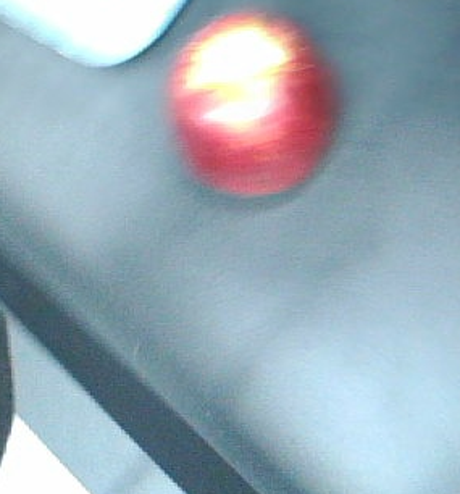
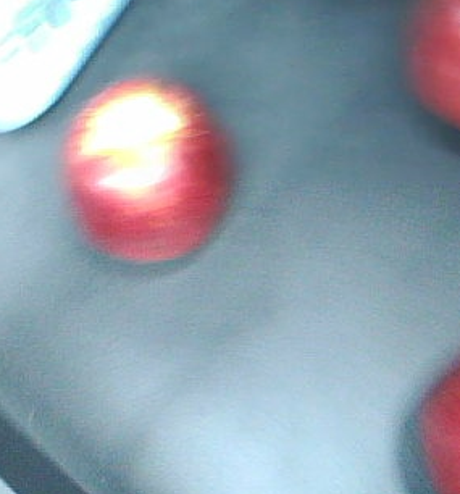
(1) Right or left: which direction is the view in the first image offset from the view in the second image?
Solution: left
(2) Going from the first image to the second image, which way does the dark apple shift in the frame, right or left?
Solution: left
